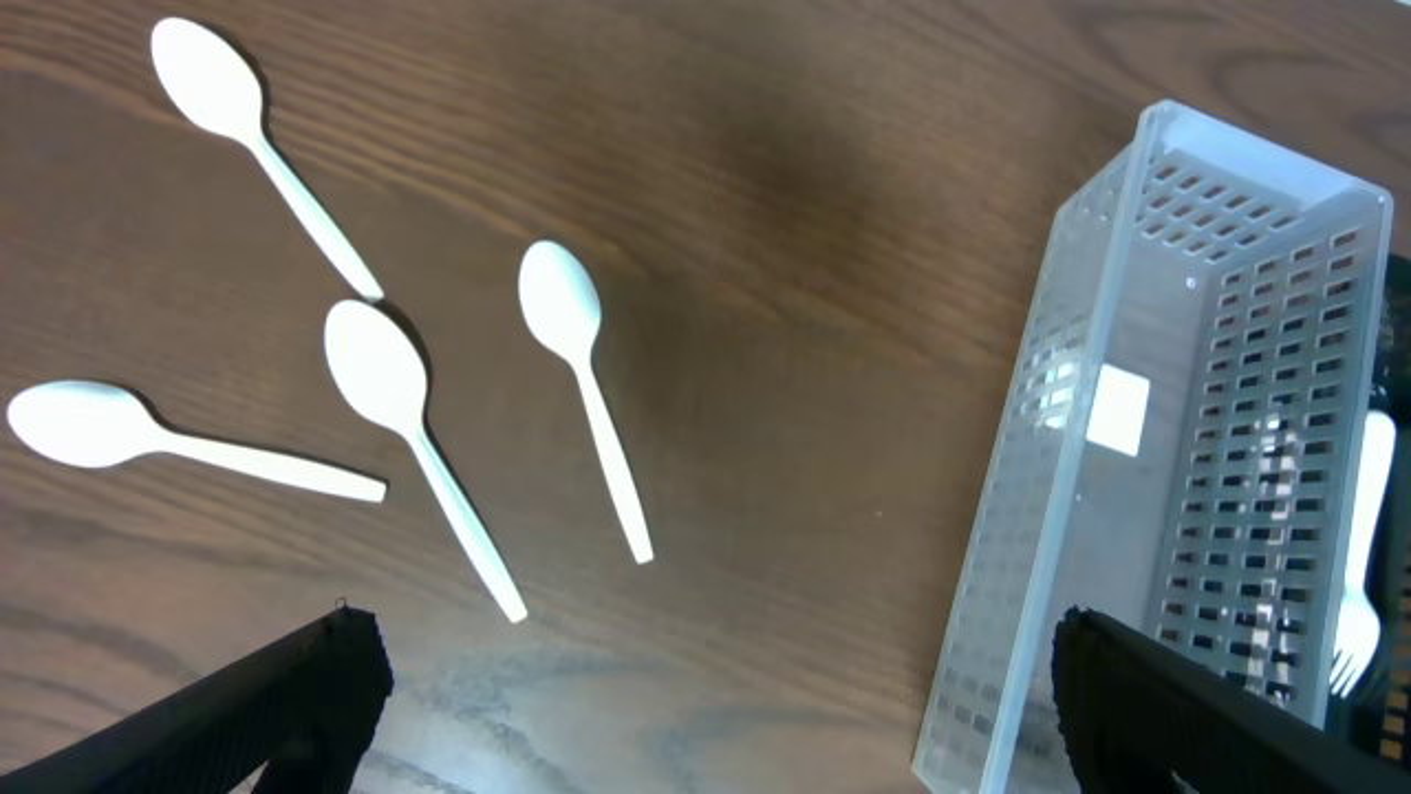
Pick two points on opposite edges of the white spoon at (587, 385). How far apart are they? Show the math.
Physical span ≈ 16.8 cm
Edges: (540, 244), (646, 562)
Apparent span = √((646 − 540)² + (562 − 244)²) = 335 px
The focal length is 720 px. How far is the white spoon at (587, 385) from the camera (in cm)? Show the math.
Distance = focal length × physical span ÷ apparent span = 720 × 16.8 ÷ 335 = 36.1 cm
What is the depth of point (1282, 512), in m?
0.321
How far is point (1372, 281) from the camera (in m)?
0.317
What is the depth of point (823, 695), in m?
0.345
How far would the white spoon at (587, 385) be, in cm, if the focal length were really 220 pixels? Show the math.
Distance = focal length × physical span ÷ apparent span = 220 × 16.8 ÷ 335 = 11.0 cm
